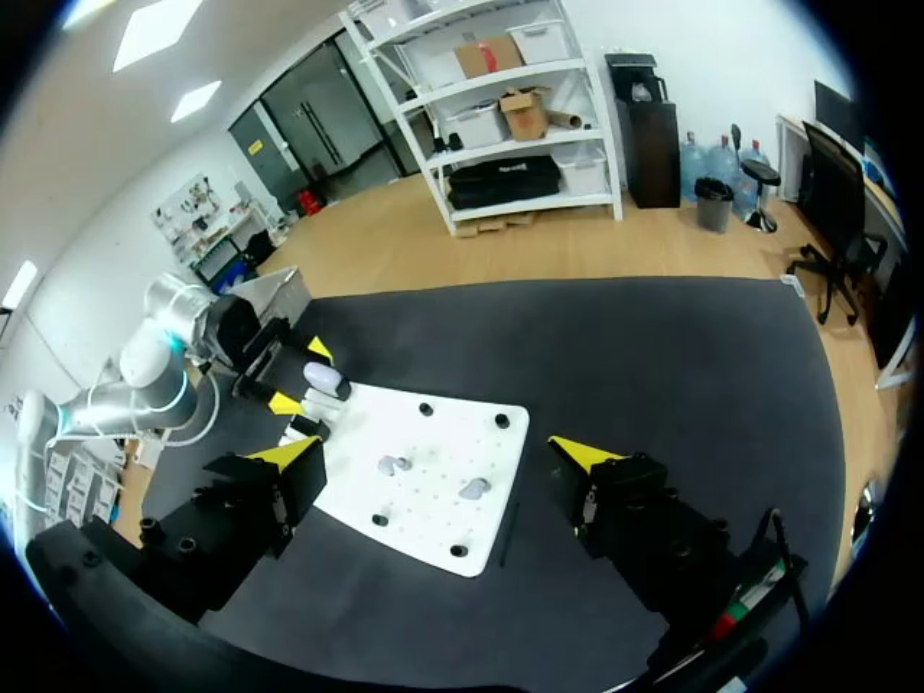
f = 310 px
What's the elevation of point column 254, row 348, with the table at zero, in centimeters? around 10.2 centimeters
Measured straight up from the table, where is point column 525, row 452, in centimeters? around 0.0 centimeters
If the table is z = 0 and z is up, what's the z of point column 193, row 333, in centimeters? around 17.2 centimeters
